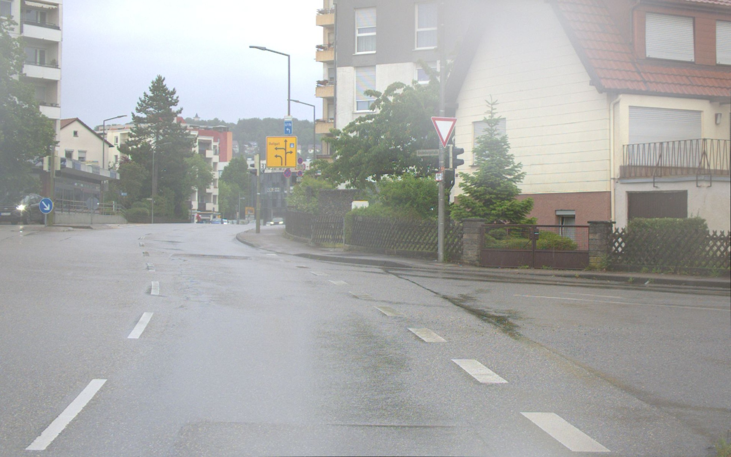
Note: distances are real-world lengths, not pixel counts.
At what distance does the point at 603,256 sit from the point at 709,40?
8.87 meters

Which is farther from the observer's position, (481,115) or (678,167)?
(481,115)

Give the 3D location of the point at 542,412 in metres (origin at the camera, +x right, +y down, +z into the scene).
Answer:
(1.34, 1.40, 9.74)

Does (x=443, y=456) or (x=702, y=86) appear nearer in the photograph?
(x=443, y=456)

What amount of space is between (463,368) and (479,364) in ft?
1.04

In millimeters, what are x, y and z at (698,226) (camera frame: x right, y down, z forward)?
(7552, 66, 29339)

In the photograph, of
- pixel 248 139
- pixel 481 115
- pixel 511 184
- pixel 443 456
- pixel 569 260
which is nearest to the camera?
pixel 443 456

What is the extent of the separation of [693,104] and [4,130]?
157ft

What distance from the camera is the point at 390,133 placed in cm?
4255

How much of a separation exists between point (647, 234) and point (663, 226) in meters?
0.65

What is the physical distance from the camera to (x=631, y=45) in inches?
1327

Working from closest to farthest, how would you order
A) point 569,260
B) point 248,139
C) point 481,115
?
point 569,260
point 481,115
point 248,139

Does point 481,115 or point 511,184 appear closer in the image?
point 511,184

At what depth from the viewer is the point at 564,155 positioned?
34.6 metres

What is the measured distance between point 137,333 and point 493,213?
18.5 meters

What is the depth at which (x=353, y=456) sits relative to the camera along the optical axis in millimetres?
7867

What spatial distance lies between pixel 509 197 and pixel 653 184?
349 centimetres

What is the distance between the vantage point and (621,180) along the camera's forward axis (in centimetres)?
3271

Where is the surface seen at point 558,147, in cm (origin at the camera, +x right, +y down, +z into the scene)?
(524, -202, 3493)

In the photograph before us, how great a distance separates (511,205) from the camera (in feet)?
105

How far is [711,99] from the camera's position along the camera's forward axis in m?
33.7

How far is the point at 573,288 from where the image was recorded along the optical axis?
2349 centimetres

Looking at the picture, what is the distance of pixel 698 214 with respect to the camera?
99.8 ft
